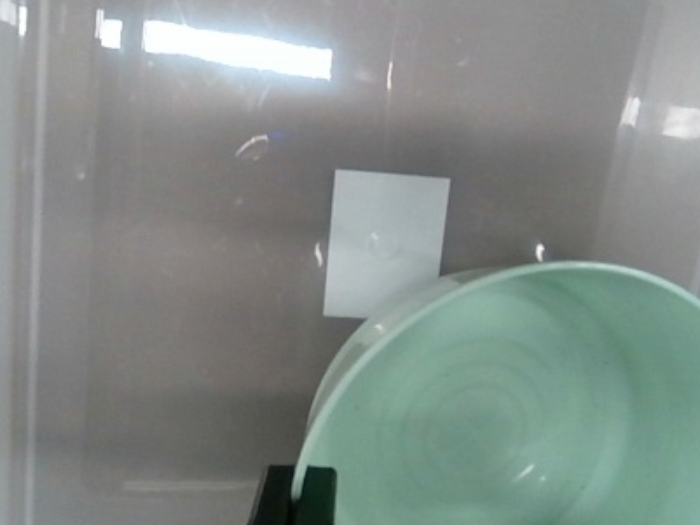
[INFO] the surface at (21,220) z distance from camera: 19.5 cm
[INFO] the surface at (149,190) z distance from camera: 20.0 cm
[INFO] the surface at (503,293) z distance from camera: 20.0 cm
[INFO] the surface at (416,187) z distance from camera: 20.7 cm
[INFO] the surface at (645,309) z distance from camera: 17.6 cm
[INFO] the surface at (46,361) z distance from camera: 20.5 cm
